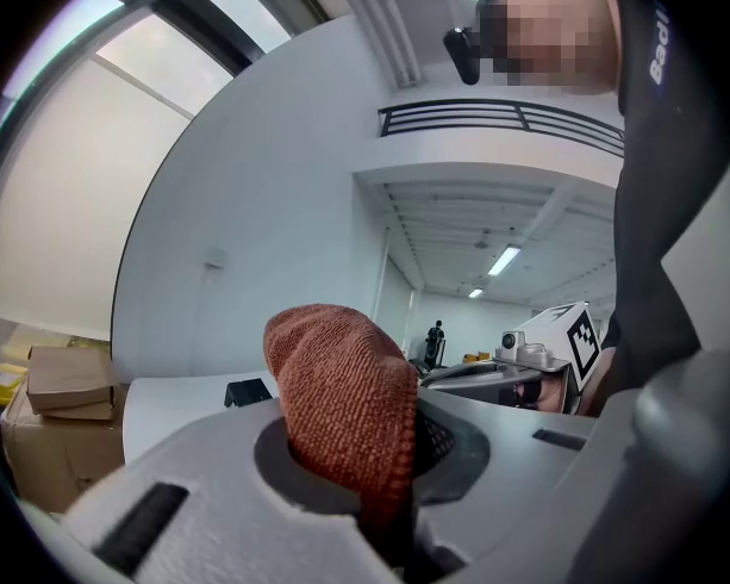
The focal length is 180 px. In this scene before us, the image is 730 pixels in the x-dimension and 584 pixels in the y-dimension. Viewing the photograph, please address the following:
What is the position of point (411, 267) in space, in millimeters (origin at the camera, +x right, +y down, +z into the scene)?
(1022, -541, 3870)

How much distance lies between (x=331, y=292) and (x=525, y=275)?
370.9 cm

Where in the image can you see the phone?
(248, 392)

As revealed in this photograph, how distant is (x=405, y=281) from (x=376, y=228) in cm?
232.4

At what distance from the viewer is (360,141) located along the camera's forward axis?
1.43 m

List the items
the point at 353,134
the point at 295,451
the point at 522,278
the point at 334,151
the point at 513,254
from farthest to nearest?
1. the point at 522,278
2. the point at 513,254
3. the point at 353,134
4. the point at 334,151
5. the point at 295,451

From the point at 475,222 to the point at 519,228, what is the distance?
22.32 inches

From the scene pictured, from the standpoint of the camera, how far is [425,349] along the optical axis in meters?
4.89

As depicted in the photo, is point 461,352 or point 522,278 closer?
point 522,278

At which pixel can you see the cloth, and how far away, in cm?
(343, 402), 6.3 cm

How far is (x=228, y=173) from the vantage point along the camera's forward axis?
60.3 centimetres

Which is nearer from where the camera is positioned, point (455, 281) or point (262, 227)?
point (262, 227)

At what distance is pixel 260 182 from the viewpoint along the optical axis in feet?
2.50

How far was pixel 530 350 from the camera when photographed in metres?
0.13

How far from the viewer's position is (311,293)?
123.9cm

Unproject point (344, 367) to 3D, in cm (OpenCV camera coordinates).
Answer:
(-0.8, 3.0, 6.9)

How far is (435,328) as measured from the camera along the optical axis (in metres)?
4.79

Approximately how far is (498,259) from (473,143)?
175.9cm

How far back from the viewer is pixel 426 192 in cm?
177.4
